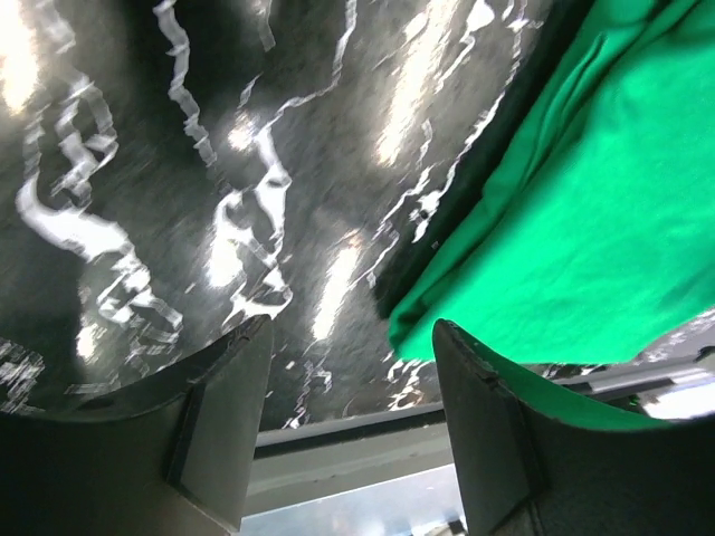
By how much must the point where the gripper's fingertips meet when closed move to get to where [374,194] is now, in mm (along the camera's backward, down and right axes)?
(-21, -49, 8)

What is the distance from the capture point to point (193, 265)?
0.545 ft

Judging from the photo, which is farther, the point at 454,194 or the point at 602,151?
the point at 454,194

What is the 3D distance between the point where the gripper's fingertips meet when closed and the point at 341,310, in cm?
7.0

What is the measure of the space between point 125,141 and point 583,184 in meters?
0.16

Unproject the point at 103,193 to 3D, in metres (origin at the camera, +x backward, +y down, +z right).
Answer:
(-0.133, -0.024, -0.079)

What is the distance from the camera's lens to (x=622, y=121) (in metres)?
0.15

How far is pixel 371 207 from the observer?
0.17m

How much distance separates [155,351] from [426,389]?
0.20 meters

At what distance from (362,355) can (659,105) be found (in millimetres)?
185

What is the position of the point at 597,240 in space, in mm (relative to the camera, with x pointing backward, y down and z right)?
(-193, -14, 106)

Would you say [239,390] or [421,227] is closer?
[239,390]

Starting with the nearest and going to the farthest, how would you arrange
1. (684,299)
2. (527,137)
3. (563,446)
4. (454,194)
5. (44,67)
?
(563,446) < (44,67) < (527,137) < (454,194) < (684,299)

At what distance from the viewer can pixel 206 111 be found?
125 mm

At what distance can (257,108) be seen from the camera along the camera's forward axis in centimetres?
13.0

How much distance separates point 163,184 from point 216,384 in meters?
0.08

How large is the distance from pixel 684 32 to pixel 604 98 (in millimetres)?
26

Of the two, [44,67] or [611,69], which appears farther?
[611,69]

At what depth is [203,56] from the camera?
0.12 metres

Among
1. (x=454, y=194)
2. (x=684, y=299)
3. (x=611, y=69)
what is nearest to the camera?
(x=611, y=69)

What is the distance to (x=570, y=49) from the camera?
0.467ft

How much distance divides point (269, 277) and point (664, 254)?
0.19 m

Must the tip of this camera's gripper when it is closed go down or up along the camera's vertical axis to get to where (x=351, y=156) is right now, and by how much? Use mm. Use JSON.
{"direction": "up", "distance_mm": 60}

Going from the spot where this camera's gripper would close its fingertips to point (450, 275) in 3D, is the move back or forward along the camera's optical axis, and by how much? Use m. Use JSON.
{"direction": "forward", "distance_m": 0.053}

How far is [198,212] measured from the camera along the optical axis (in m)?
0.15

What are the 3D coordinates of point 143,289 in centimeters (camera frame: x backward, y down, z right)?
(-16.7, 0.7, -8.3)

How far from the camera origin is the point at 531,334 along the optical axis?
0.24 m
